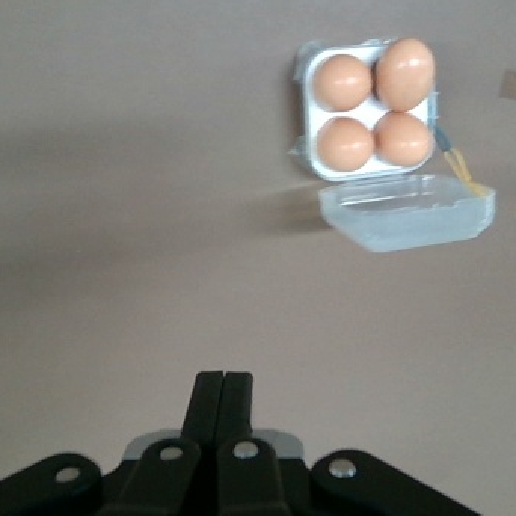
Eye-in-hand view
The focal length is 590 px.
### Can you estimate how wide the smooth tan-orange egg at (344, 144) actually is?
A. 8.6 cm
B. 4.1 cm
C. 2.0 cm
B.

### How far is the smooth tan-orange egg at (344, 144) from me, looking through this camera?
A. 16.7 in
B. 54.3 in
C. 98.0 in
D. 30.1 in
A.

